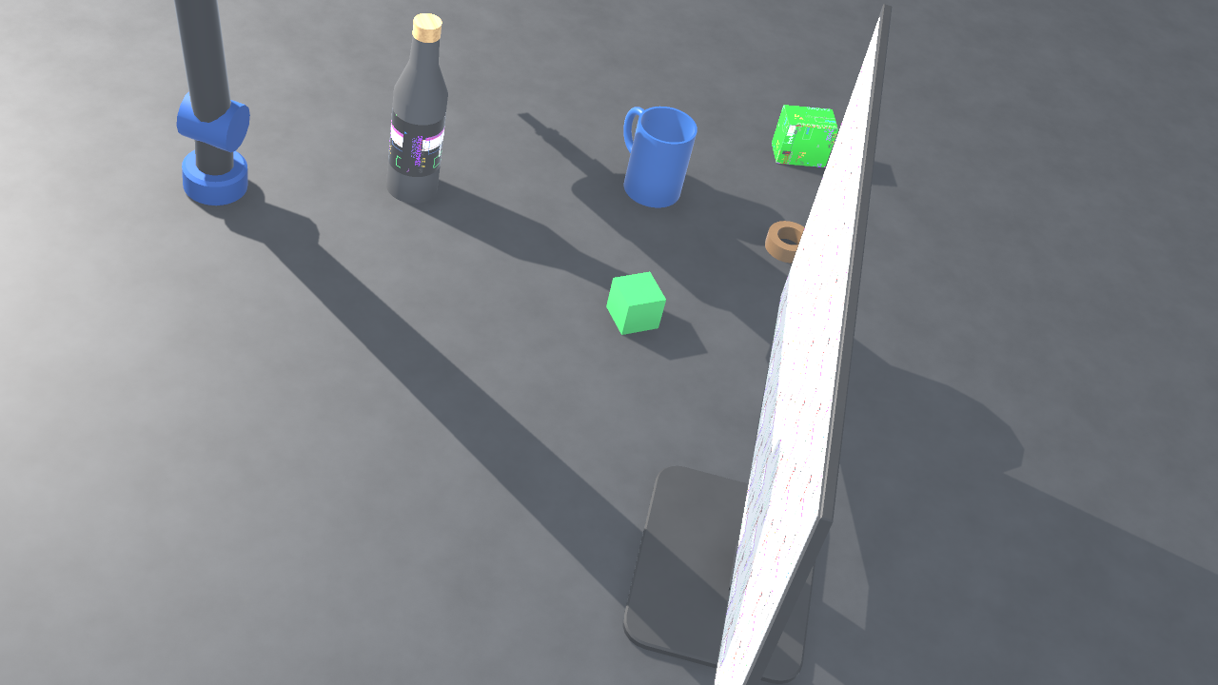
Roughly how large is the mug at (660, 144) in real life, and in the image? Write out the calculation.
Actual size ≈ 11.9 cm
Endpoints: (660, 107), (660, 206)
Apparent size = 206 - 107 = 99 px
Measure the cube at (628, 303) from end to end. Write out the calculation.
Actual size ≈ 6.6 cm
Endpoints: (607, 307), (665, 298)
Apparent size = √((665 - 607)² + (307 - 298)²) = 59 px
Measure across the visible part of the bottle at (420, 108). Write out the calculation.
Actual size ≈ 5.8 cm
Endpoints: (392, 106), (445, 110)
Apparent size = √((445 - 392)² + (110 - 106)²) = 53 px
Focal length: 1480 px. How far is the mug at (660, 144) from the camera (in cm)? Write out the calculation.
Depth = focal length × actual size / apparent size = 1480 × 11.9 / 99 = 177.9 cm
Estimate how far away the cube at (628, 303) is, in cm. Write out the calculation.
Depth = focal length × actual size / apparent size = 1480 × 6.6 / 59 = 165.6 cm
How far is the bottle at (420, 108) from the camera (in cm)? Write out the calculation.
Depth = focal length × actual size / apparent size = 1480 × 5.8 / 53 = 162.0 cm
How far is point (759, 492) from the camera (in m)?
1.25
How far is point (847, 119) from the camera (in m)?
1.35
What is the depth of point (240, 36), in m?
1.88
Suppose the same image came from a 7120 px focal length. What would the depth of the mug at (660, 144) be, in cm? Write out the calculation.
Depth = focal length × actual size / apparent size = 7120 × 11.9 / 99 = 855.8 cm
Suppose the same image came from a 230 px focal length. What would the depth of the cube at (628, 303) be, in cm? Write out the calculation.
Depth = focal length × actual size / apparent size = 230 × 6.6 / 59 = 25.7 cm
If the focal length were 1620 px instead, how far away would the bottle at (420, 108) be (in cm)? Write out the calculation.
Depth = focal length × actual size / apparent size = 1620 × 5.8 / 53 = 177.3 cm
